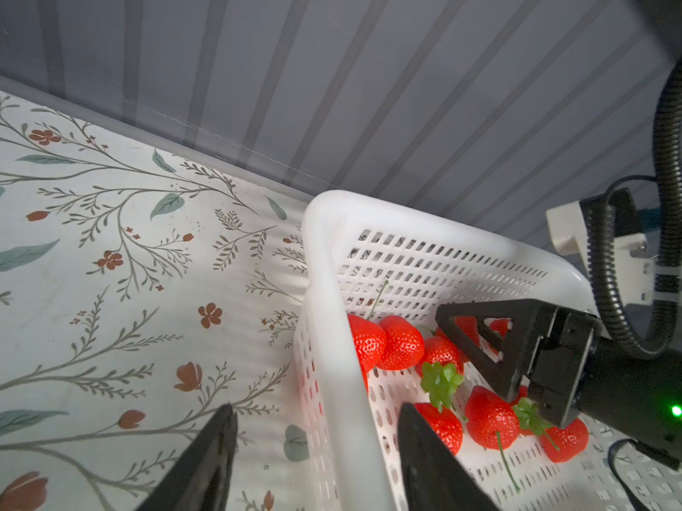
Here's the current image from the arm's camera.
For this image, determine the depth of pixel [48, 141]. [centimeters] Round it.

Approximately 19 cm.

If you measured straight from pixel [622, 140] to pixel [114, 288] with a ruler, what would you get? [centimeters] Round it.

Close to 54 cm.

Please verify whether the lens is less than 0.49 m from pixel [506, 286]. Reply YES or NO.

YES

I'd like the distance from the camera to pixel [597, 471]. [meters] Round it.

It's roughly 0.29 m from the lens.

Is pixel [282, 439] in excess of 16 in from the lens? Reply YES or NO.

NO

